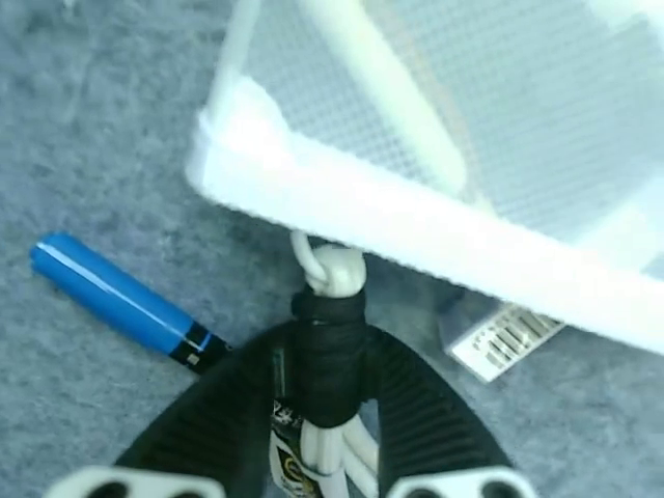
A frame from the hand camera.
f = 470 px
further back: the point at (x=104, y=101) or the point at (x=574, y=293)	point at (x=104, y=101)
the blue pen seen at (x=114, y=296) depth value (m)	0.114
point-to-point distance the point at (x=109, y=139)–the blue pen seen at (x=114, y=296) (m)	0.037
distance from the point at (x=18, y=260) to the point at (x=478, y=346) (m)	0.117
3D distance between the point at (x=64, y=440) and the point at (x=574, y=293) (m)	0.151
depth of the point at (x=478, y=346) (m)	0.108
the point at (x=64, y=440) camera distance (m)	0.145
